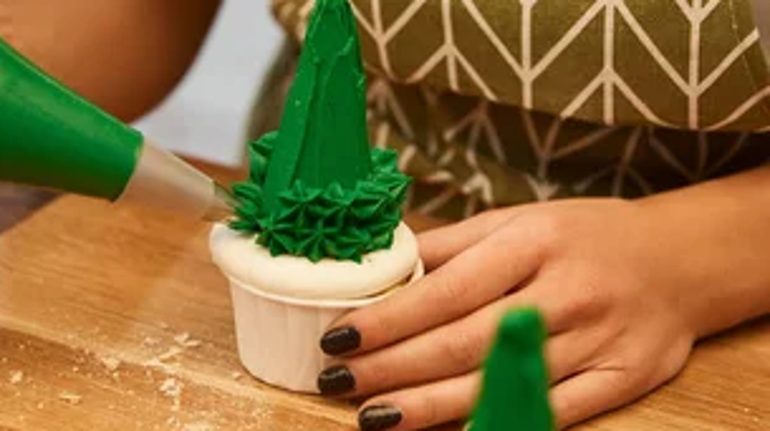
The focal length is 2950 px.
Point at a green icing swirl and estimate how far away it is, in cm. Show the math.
Position in the image: (321, 210)
Opposite edges: (238, 207), (402, 210)
Size in the image = √((402 − 238)² + (210 − 207)²) = 164 px
Physical size ≈ 5.2 cm
Depth = focal length × physical size ÷ size in the image = 2950 × 5.2 ÷ 164 = 93.5 cm
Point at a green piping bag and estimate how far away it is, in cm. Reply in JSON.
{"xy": [39, 122], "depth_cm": 94.0}
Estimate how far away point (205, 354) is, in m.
0.983
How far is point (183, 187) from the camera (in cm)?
96.9
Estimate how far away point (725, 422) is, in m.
0.948
